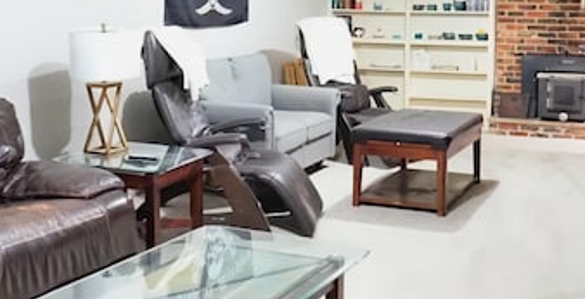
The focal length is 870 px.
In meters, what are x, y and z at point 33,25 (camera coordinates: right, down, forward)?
(-1.42, -0.68, 4.71)

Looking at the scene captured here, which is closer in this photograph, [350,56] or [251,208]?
[251,208]

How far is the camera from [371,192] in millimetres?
5771

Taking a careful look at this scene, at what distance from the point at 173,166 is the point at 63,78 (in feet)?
3.86

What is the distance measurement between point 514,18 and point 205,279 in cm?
648

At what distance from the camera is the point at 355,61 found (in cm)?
864

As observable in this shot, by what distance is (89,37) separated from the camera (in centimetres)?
430

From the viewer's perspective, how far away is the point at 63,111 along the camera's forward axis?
501cm

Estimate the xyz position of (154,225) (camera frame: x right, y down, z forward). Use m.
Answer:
(-0.65, 0.36, 4.13)

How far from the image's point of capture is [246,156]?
5037mm

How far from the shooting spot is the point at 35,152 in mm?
4808

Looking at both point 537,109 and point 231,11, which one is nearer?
point 231,11

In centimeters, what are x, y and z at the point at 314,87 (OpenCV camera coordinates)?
(18, -52, 727)

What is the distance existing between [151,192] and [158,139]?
1.93m

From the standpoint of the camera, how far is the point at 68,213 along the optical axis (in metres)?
3.44

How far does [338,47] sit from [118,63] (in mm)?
3554

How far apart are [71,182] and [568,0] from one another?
608 centimetres

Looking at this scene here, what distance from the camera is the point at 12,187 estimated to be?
377 cm

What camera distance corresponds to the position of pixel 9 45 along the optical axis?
453 centimetres

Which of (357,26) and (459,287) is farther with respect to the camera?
(357,26)

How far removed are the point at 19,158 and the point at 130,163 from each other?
0.54m

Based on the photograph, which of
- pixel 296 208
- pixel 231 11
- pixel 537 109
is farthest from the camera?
pixel 537 109

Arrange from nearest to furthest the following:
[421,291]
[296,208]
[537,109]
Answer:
[421,291] → [296,208] → [537,109]
